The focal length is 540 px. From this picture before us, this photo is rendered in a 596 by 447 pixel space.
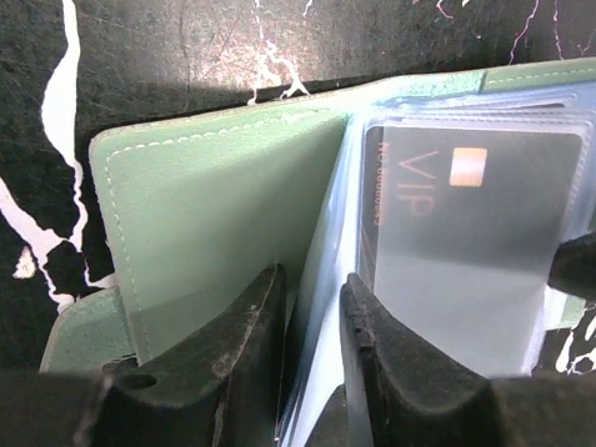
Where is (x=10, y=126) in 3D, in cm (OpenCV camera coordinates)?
(-5.6, -1.9, 10.7)

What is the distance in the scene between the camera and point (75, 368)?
0.14 metres

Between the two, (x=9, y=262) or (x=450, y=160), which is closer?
(x=9, y=262)

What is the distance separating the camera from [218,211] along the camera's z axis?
13.5 cm

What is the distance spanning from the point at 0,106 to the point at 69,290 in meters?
0.04

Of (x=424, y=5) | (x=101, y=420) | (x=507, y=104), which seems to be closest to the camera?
(x=101, y=420)

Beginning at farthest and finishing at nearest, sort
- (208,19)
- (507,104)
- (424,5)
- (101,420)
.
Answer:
1. (507,104)
2. (424,5)
3. (208,19)
4. (101,420)

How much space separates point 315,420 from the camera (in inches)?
7.29

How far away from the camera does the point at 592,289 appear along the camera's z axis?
0.15 meters

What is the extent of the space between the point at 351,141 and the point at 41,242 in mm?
77

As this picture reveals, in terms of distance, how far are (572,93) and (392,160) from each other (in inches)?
2.55

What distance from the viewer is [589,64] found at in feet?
0.52

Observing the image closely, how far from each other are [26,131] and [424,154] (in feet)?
0.32

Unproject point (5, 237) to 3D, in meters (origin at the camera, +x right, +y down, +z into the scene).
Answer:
(-0.062, 0.003, 0.117)

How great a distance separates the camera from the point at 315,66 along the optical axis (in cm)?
12.9

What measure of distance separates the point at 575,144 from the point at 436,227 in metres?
0.06

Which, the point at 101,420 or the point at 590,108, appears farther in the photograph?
the point at 590,108

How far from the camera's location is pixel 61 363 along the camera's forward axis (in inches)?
5.39

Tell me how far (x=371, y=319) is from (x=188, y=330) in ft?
0.21

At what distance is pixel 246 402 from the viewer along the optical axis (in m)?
0.08

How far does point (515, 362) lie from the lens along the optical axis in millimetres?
206

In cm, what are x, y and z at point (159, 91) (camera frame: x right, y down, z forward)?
(-3.0, -2.8, 11.6)

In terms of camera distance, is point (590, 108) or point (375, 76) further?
point (590, 108)
